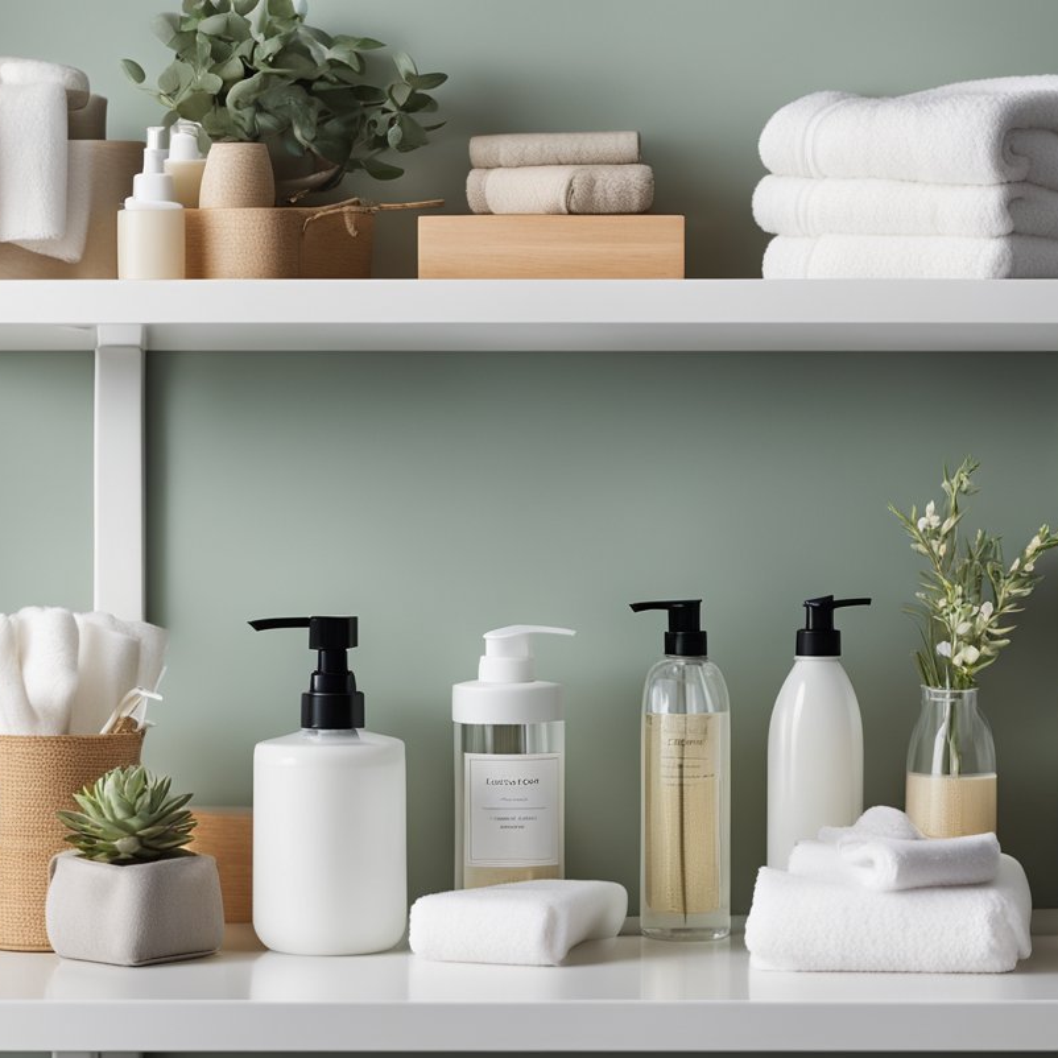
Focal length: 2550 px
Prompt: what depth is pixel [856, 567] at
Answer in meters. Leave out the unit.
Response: 1.53

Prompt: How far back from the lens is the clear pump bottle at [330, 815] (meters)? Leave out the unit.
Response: 1.39

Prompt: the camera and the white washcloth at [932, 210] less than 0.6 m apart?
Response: No

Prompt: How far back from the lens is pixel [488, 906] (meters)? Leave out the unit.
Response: 1.37

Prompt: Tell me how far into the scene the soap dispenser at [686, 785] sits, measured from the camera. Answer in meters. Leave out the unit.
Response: 1.44

